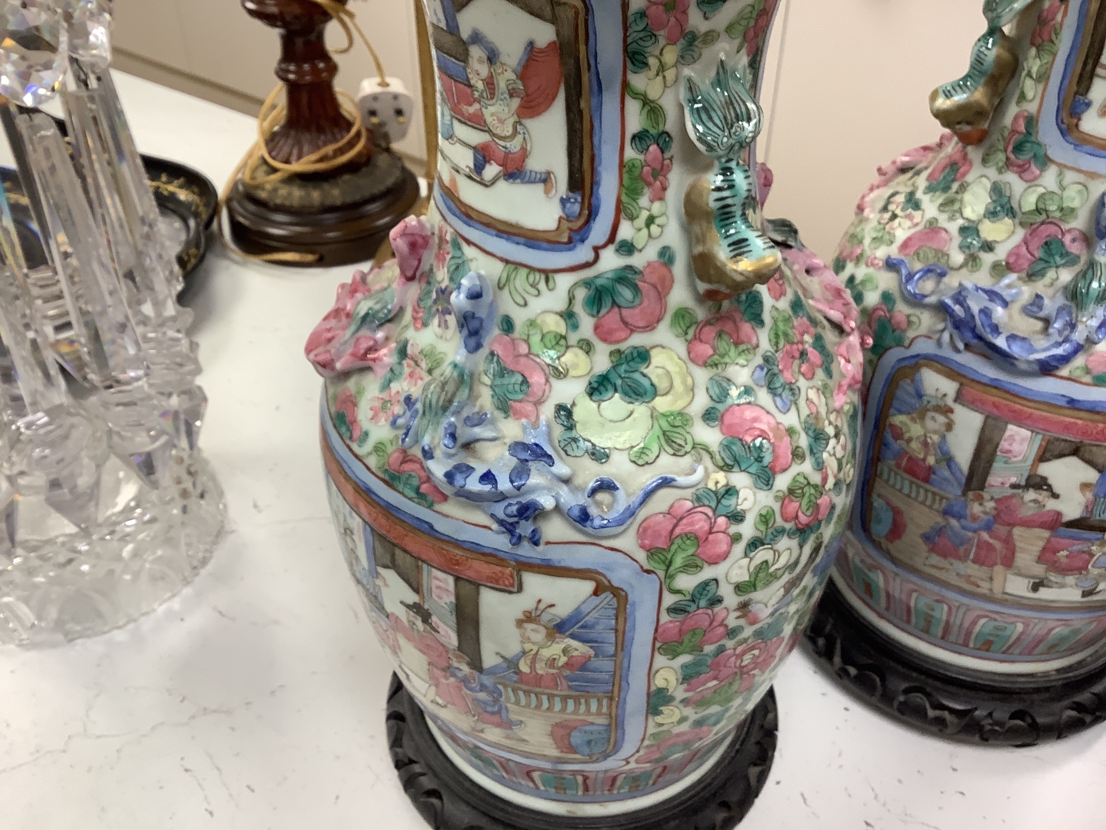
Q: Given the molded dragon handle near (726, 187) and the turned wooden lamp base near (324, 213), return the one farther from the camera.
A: Looks like the turned wooden lamp base.
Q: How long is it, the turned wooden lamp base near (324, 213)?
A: That's around 16.7 centimeters.
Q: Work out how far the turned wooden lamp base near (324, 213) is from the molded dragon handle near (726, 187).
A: Close to 73.7 centimeters.
